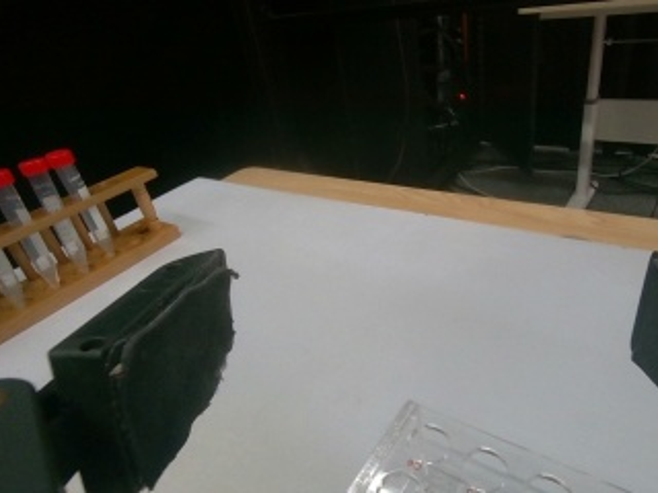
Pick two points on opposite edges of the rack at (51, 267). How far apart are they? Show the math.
Actual size ≈ 8.3 cm
Edge pixels: (27, 224), (70, 301)
Apparent size = sqrt((70 - 27)^2 + (301 - 224)^2) = 88 px
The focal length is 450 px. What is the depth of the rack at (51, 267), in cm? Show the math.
Distance = focal length * actual size / apparent size = 450 * 8.3 / 88 = 42.4 cm
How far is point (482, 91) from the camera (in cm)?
210.2
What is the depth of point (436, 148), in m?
1.887
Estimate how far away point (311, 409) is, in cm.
29.0
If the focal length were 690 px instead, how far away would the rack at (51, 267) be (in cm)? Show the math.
Distance = focal length * actual size / apparent size = 690 * 8.3 / 88 = 65.1 cm
